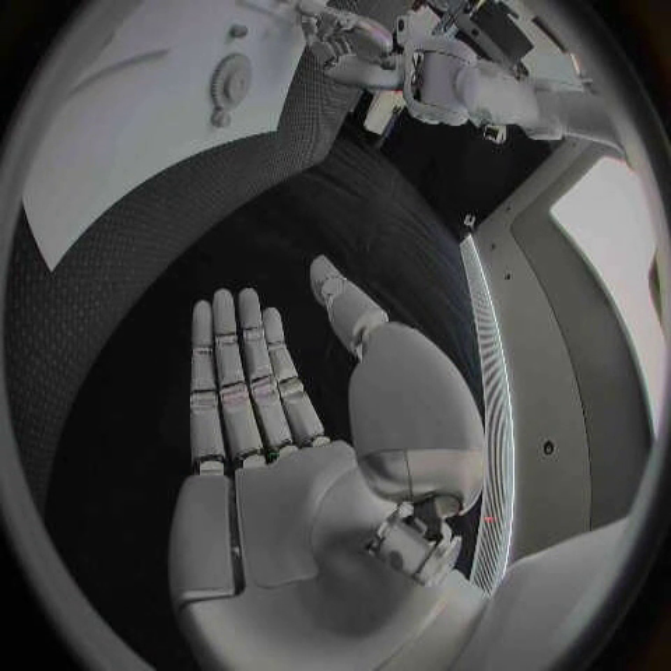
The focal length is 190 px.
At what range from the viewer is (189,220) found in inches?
9.07

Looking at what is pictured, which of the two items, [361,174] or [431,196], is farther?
[431,196]

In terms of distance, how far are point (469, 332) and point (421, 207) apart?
127.2 centimetres

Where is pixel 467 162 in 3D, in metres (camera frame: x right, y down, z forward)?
(1.739, -1.753, 1.620)

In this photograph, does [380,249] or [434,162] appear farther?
[434,162]

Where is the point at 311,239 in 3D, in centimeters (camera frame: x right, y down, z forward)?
(-10.0, -39.7, 92.6)

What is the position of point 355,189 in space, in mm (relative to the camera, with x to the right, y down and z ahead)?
(200, -923, 1311)

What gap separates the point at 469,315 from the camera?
1.53 meters

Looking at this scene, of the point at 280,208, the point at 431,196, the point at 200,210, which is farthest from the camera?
the point at 431,196

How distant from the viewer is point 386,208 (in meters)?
1.42

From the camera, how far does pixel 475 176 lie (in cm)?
167.1

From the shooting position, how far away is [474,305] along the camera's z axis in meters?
1.63

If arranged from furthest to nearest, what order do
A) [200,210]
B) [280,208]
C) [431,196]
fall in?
[431,196] → [280,208] → [200,210]

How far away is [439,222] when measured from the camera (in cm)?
200.8

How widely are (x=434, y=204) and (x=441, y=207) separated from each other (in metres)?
0.10

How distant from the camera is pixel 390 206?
148.0 centimetres

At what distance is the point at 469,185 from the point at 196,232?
2.96 meters

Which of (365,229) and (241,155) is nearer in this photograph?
(241,155)

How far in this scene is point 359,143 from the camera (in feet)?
5.93

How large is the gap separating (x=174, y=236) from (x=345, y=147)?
2018 mm

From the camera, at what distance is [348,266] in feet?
3.23

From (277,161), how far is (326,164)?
3.876 ft

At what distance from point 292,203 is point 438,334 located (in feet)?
3.77
